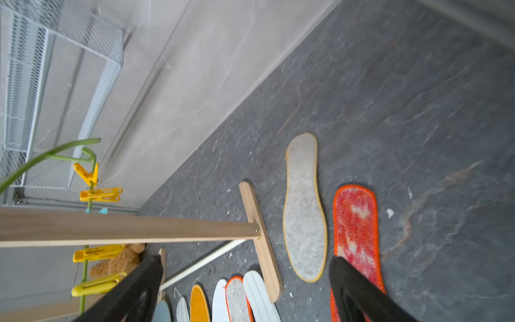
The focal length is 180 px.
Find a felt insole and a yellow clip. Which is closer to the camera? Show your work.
Felt insole: pixel (304, 227), depth ≈ 30.0 cm
Yellow clip: pixel (108, 252), depth ≈ 25.8 cm
Comparison: 25.8 < 30.0
Answer: yellow clip
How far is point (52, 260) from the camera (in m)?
0.66
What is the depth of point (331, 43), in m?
0.36
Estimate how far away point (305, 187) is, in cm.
31.6
